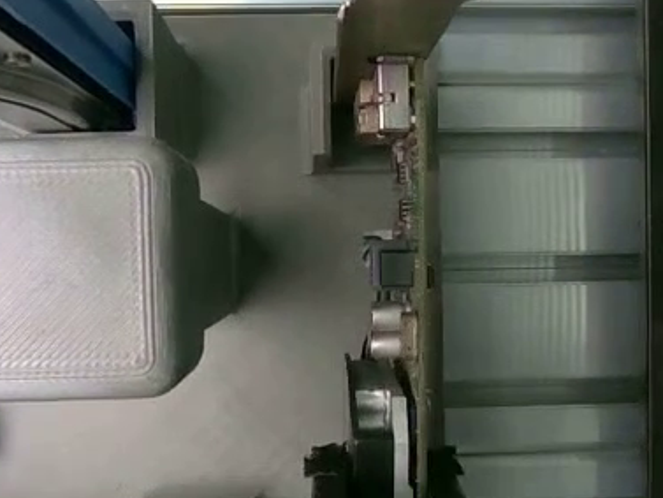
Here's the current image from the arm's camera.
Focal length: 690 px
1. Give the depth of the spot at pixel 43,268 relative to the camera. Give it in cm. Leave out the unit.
7.3
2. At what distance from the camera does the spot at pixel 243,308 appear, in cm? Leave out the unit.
21.6
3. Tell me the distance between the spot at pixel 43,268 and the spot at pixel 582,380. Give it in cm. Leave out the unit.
18.9
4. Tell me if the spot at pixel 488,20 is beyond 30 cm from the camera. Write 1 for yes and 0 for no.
0
